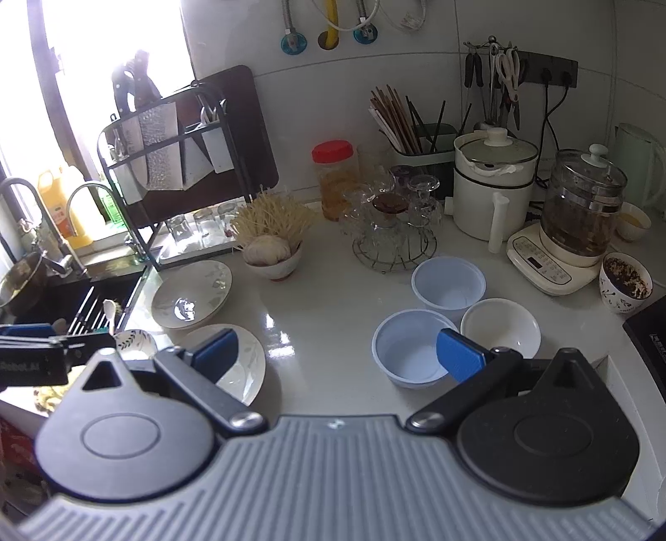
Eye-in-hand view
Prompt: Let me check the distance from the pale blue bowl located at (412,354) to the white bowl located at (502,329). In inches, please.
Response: 5.8 in

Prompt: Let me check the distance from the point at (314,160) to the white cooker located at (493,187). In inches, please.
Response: 15.2 in

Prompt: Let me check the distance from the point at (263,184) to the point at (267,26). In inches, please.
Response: 14.5 in

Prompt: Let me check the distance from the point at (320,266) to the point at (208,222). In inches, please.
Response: 12.5 in

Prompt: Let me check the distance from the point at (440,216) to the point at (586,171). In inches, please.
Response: 11.6 in

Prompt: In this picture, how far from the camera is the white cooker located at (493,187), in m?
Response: 0.503 m

